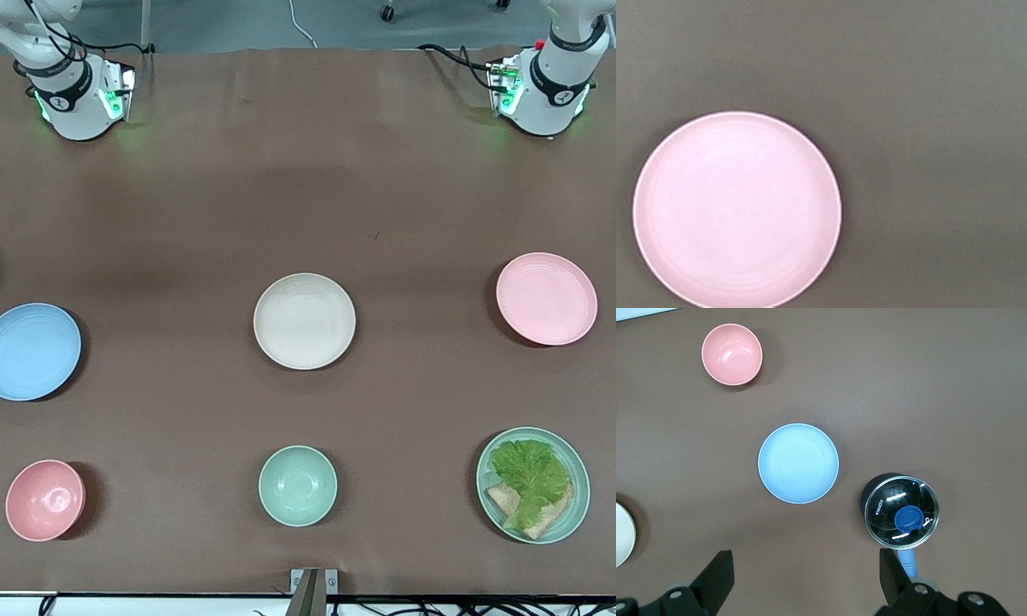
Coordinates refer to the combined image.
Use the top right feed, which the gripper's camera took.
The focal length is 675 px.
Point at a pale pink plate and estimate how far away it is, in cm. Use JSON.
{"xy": [740, 211], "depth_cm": 65.6}
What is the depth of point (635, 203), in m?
0.640
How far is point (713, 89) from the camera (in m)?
0.650
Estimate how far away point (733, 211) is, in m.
0.656
